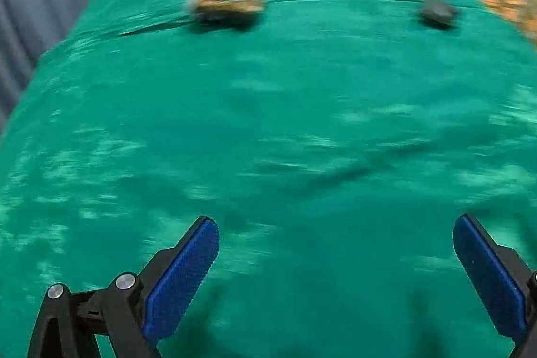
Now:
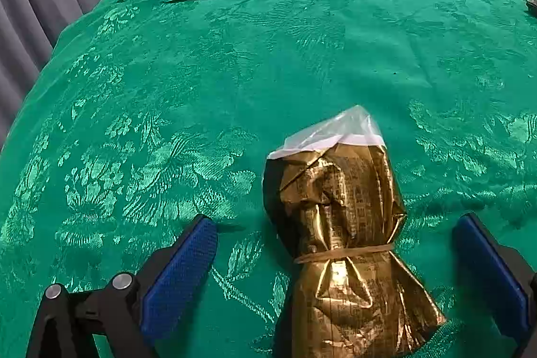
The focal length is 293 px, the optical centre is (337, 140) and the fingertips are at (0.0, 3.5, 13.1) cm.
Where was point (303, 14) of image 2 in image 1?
[224, 43]
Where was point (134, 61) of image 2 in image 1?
[94, 83]
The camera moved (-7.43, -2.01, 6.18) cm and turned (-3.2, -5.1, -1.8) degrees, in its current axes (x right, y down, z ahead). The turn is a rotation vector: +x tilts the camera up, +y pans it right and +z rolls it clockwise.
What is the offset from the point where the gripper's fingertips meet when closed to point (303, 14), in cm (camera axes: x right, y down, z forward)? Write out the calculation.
In image 1: (224, 43)
Lens distortion: too large to triangulate
Estimated depth ~ 19.9 cm
Right of the camera ~ -2.5 cm
Down from the camera ~ -9.2 cm
Offset = (right, down, depth) - fingertips = (-2.5, -9.2, 19.9) - (0.0, 3.5, 13.1) = (-2.5, -12.7, 6.8) cm
Between the fingers? no
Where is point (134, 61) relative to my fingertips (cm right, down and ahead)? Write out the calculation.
In image 1: (94, 83)
Lens distortion: too large to triangulate
Estimated depth ~ 17.3 cm
Right of the camera ~ -15.0 cm
Down from the camera ~ -5.8 cm
Offset = (right, down, depth) - fingertips = (-15.0, -5.8, 17.3) - (0.0, 3.5, 13.1) = (-15.0, -9.3, 4.2) cm
Between the fingers? no
